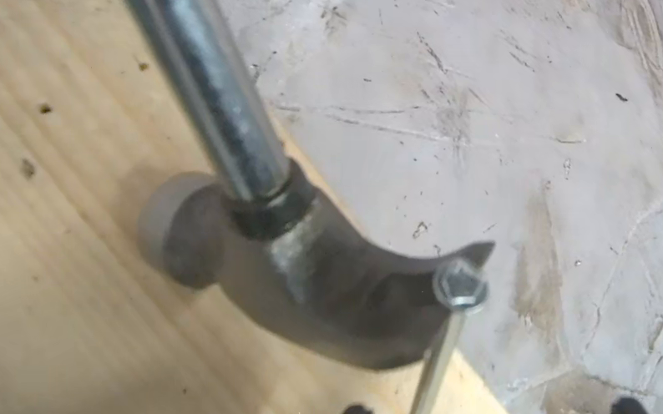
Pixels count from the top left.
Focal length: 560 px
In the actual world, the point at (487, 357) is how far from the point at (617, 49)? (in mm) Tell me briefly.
~179 mm

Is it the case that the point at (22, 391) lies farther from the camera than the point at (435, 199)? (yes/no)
No

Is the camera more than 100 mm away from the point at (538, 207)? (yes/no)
Yes

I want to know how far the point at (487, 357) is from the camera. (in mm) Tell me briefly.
194 mm.

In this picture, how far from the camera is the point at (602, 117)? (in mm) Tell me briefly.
I'd estimate 251 mm.

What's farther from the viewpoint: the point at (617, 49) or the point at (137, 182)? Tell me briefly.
The point at (617, 49) is farther.

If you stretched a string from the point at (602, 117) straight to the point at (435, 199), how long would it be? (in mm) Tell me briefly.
About 110 mm, straight-line.

